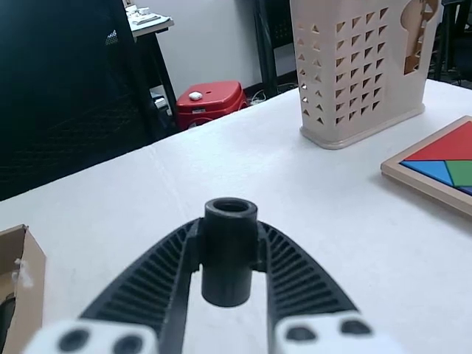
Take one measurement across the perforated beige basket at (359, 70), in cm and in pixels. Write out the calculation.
True size ≈ 12.7 cm
Edge pixels: (298, 74), (427, 74)
Size in the image = 427 − 298 = 129 px
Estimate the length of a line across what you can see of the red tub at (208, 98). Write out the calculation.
True size ≈ 25.0 cm
Edge pixels: (177, 111), (242, 90)
Size in the image = √((242 − 177)² + (111 − 90)²) = 68 px
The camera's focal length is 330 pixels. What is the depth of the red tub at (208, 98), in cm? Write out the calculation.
Depth = focal length × true size ÷ size in the image = 330 × 25.0 ÷ 68 = 121.3 cm
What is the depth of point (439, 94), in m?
0.37
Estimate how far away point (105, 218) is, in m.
0.33
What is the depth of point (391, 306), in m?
0.20
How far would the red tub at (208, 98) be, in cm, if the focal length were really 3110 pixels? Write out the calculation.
Depth = focal length × true size ÷ size in the image = 3110 × 25.0 ÷ 68 = 1143.4 cm
